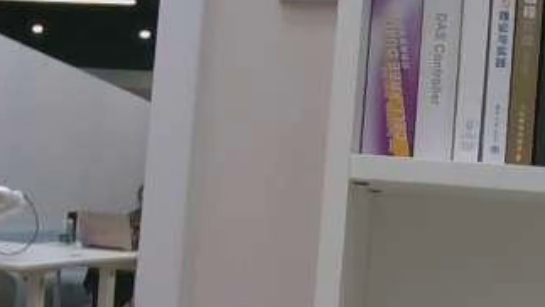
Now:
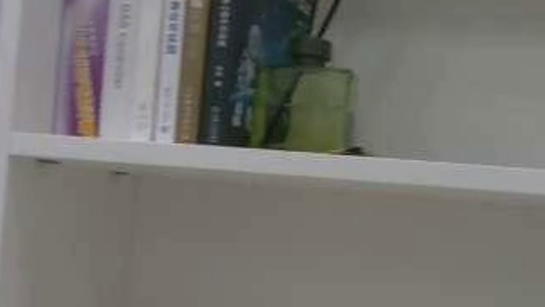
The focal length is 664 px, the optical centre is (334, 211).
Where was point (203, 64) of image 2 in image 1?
[536, 80]
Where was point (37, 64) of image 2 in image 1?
[359, 79]
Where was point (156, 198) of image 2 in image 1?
[395, 216]
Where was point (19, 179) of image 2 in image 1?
[348, 205]
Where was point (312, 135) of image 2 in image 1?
out of view
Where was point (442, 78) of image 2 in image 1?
out of view
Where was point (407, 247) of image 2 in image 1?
out of view
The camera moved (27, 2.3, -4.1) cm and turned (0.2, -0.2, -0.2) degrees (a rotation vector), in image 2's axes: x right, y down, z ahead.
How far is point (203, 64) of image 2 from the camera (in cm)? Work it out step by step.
In image 1: (536, 80)
Lens distortion: small
Without the rotation = (536, 80) rotated by (-0.2, 0.2, 0.2) degrees = (539, 83)
Disparity in x = 539 − 203 = 336 px
Pixels from centre = 539 − 334 = 205 px
Depth = (focal length × move right − pixels from centre × move ahead) ÷ disparity = (664 × 27 − 205 × (-4.1)) ÷ 336 = (17928 − (-840.5)) ÷ 336 = 18768.5 ÷ 336 = 55.9 cm
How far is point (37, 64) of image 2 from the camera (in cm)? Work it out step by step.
In image 1: (359, 79)
Lens distortion: small
Without the rotation = (359, 79) rotated by (-0.2, 0.2, 0.2) degrees = (362, 81)
Disparity in x = 362 − 37 = 325 px
Pixels from centre = 362 − 334 = 28 px
Depth = (focal length × move right − pixels from centre × move ahead) ÷ disparity = (664 × 27 − 28 × (-4.1)) ÷ 325 = (17928 − (-114.8)) ÷ 325 = 18042.8 ÷ 325 = 55.5 cm
